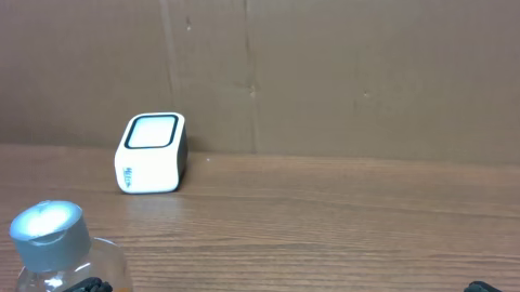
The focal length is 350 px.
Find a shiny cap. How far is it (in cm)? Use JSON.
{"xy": [50, 235], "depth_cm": 17.3}
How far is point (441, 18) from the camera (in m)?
0.520
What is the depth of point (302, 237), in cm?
42.1
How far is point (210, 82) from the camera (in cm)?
61.3
